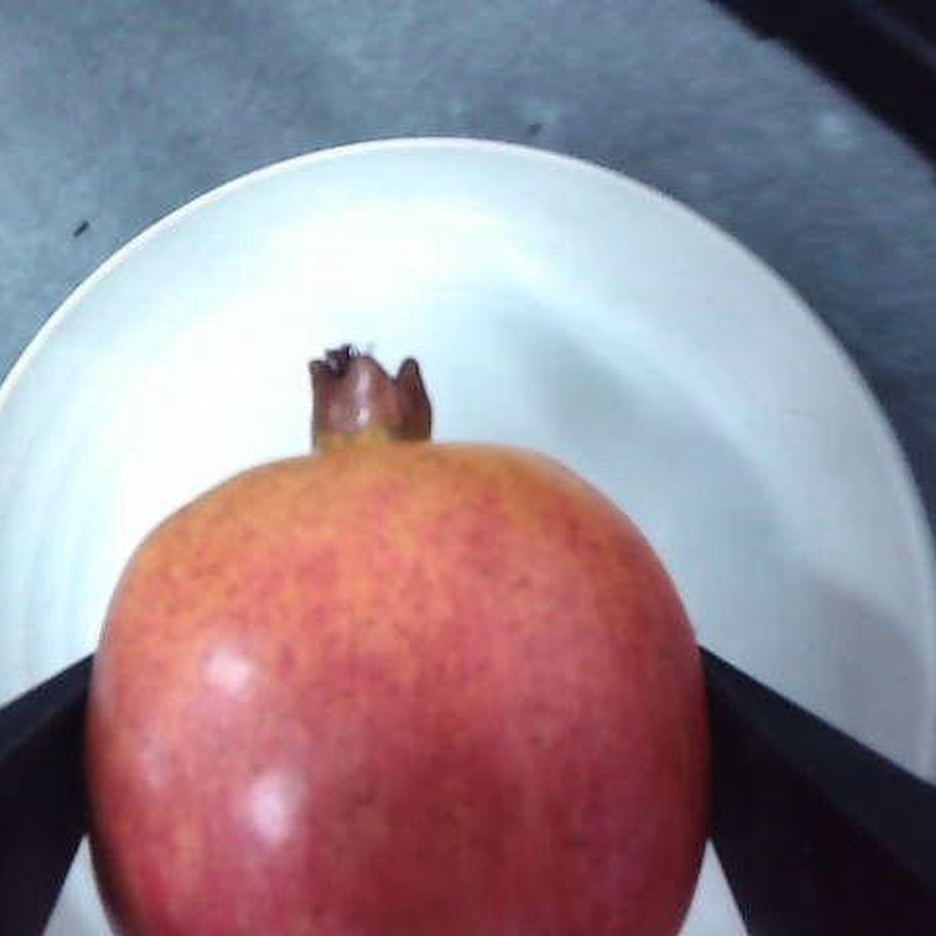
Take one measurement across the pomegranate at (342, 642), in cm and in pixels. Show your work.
True span: about 6.6 cm
Endpoints: (102, 642), (693, 642)
Apparent span = 693 - 102 = 591 px
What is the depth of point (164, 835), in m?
0.08
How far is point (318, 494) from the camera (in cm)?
9.5
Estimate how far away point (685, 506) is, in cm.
19.1
